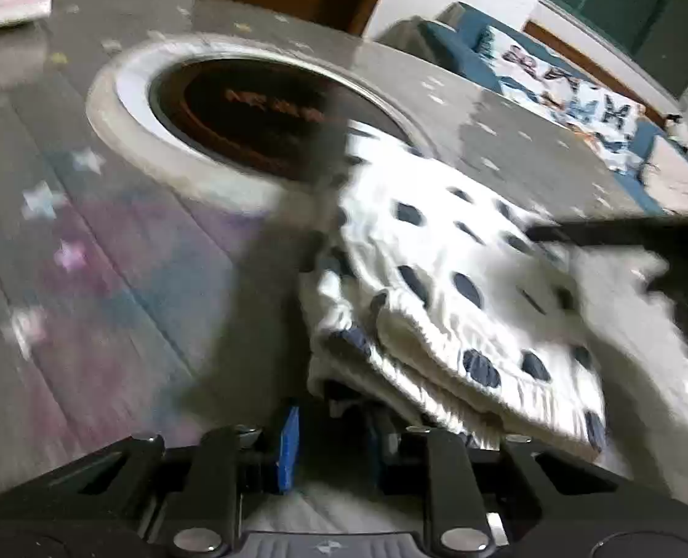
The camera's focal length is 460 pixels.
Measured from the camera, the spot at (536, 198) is 17.1 in away.
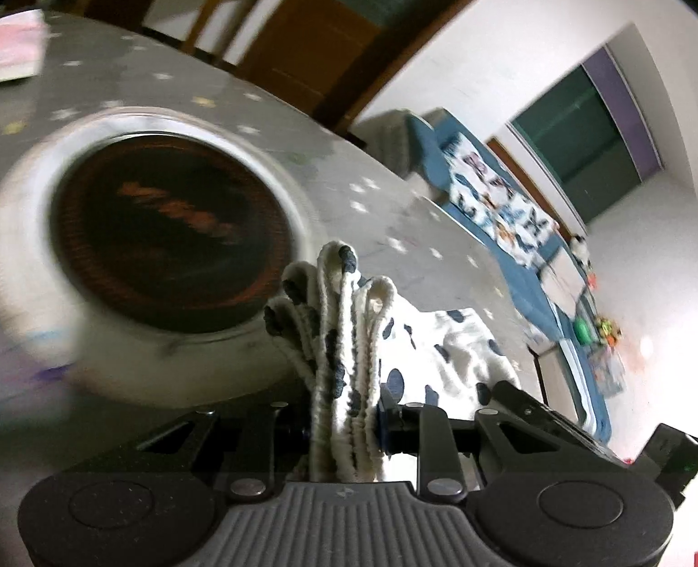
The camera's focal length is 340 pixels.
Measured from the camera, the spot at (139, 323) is 7.6 in away.
